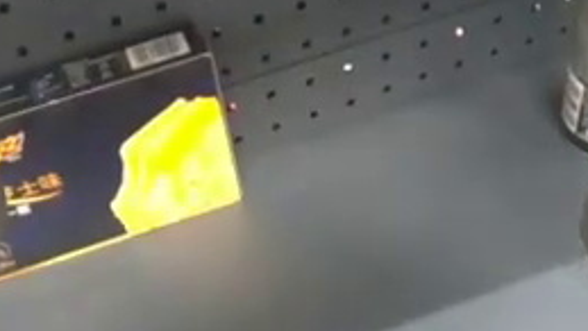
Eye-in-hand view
The depth of point (223,57) is 16.7 inches.
Of point (552,286) and point (561,130), the more distant from the viewpoint is point (561,130).
From where the picture was taken, point (568,134) is about 17.8 inches away.
The depth at point (441,227) is 16.3 inches.
Looking through the camera, point (398,46) is about 18.2 inches away.
Point (450,279) lies at roughly 15.3 inches from the camera.
The estimated distance from point (561,130) to point (552,286) is 4.6 inches.
